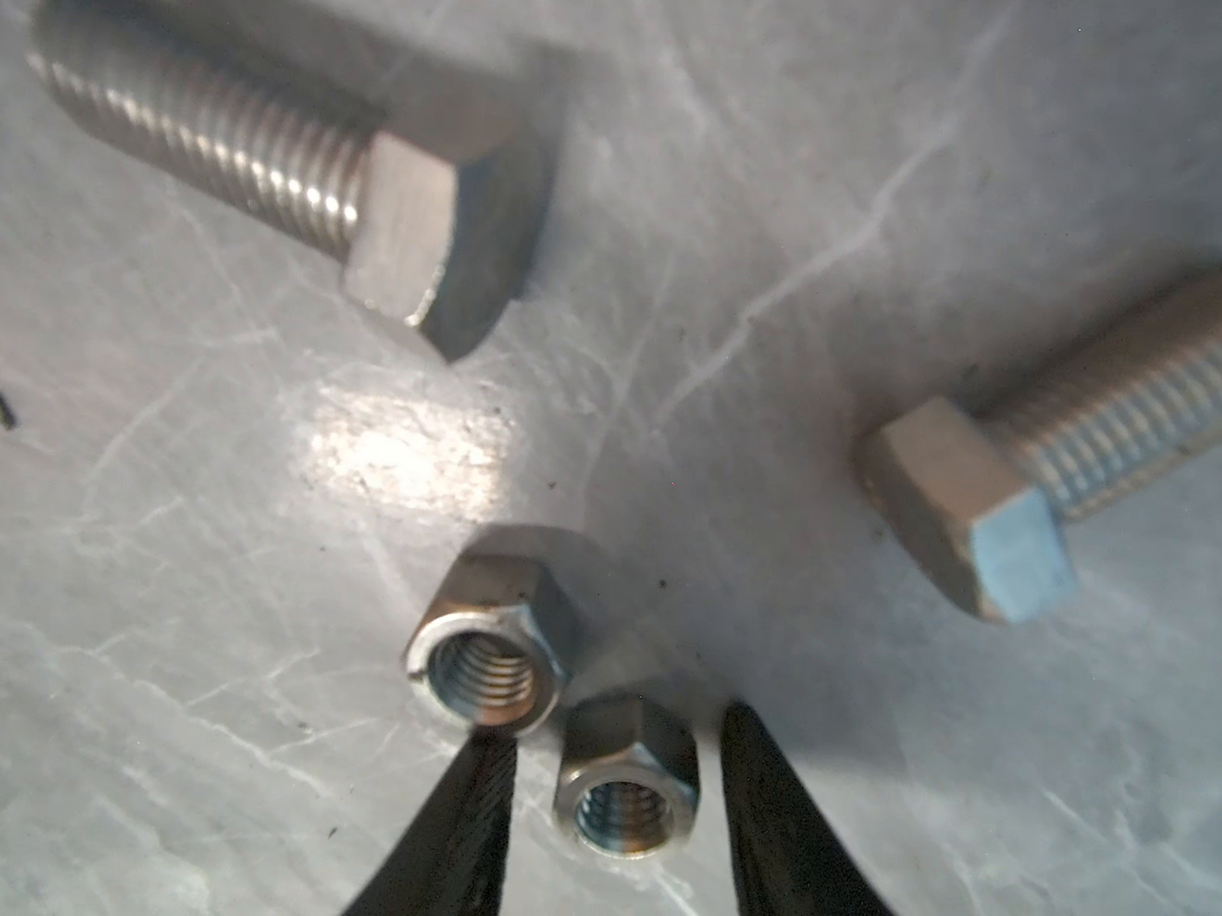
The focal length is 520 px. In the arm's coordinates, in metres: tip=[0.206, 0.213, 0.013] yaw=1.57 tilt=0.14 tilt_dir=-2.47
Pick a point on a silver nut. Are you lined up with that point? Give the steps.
Silver nut: at (626, 801)
Going straight down, the gripper lands at: (611, 734)
Error right in the image ≈ 0.003 m
Error up in the image ≈ -0.010 m
Image right, in the arm's axes = (cos(yaw), sin(yaw)) = (cos(1.57), sin(1.57)) = (0.001, 1.000)
Image up, in the arm's axes = (-sin(yaw), cos(yaw)) = (-1.000, 0.001)
Move = error right * image right + error up * image up = 0.003 * (0.001, 1.000) + (-0.010) * (-1.000, 0.001) = (0.010, 0.003) m
Goal = tip + move = (0.206, 0.213) + (0.010, 0.003) = (0.216, 0.216) m
Distance to move = sqrt(0.010^2 + 0.003^2) = 0.010 m
Lined up (within 0.02 m)? 0.010 < 0.02, so yes
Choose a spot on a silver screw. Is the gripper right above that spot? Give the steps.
Silver screw: at (978, 486)
Going straight down, the gripper lands at: (611, 734)
Error right in the image ≈ 0.040 m
Error up in the image ≈ 0.057 m
Image right, in the arm's axes = (cos(yaw), sin(yaw)) = (cos(1.57), sin(1.57)) = (0.001, 1.000)
Image up, in the arm's axes = (-sin(yaw), cos(yaw)) = (-1.000, 0.001)
Move = error right * image right + error up * image up = 0.040 * (0.001, 1.000) + 0.057 * (-1.000, 0.001) = (-0.057, 0.040) m
Goal = tip + move = (0.206, 0.213) + (-0.057, 0.040) = (0.149, 0.253) m
Distance to move = sqrt((-0.057)^2 + 0.040^2) = 0.070 m
Lined up (within 0.02 m)? 0.070 >= 0.02, so no
